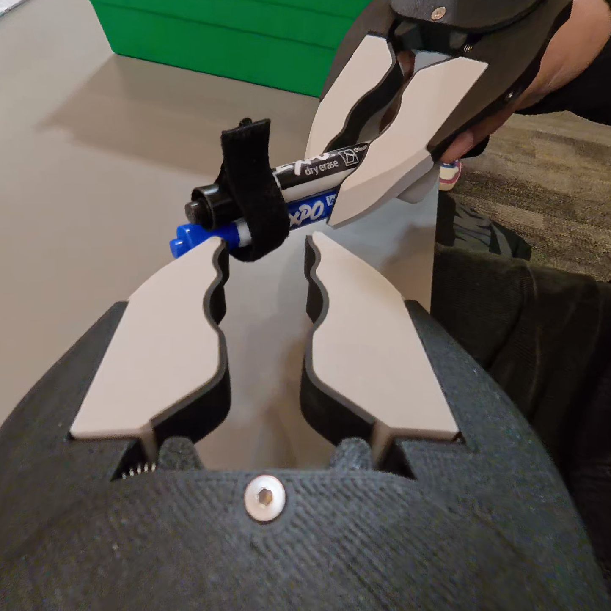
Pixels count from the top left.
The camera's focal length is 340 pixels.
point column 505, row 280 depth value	33.2 cm
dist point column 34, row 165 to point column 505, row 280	42.2 cm
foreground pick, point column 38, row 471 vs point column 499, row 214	Point column 38, row 471
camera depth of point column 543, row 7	13.2 cm
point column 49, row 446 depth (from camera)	5.9 cm
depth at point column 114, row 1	27.1 cm
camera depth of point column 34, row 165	24.7 cm
